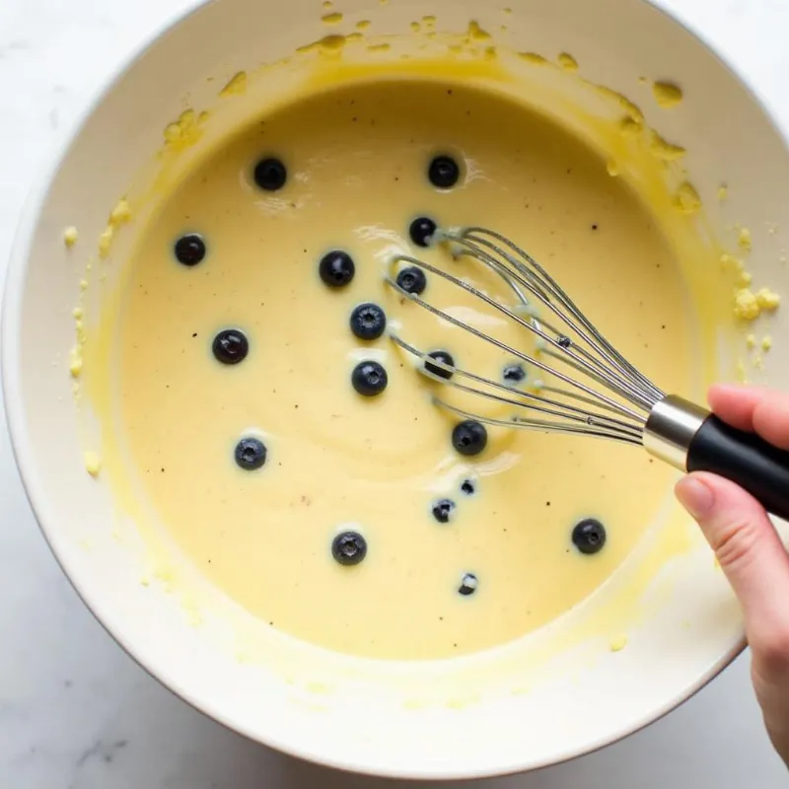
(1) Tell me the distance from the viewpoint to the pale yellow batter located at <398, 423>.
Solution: around 527 millimeters
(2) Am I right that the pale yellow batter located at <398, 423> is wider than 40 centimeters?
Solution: nope
